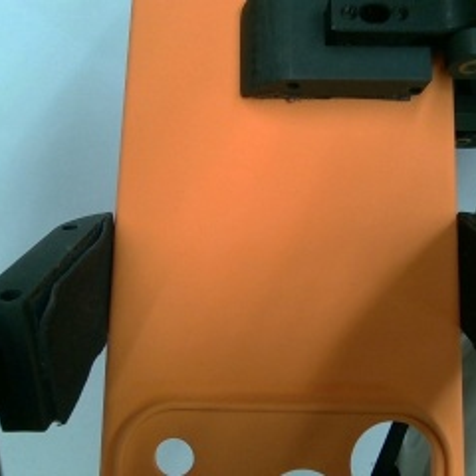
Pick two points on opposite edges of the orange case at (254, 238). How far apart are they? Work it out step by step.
True span ≈ 6.8 cm
Edges: (118, 238), (455, 238)
Span in the image = 455 − 118 = 337 px
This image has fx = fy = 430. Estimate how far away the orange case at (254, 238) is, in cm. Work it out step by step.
Distance = focal length × true span ÷ span in the image = 430 × 6.8 ÷ 337 = 8.7 cm
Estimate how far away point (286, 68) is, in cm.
8.6
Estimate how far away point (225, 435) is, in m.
0.08
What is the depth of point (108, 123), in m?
0.20
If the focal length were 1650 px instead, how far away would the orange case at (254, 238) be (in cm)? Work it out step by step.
Distance = focal length × true span ÷ span in the image = 1650 × 6.8 ÷ 337 = 33.3 cm
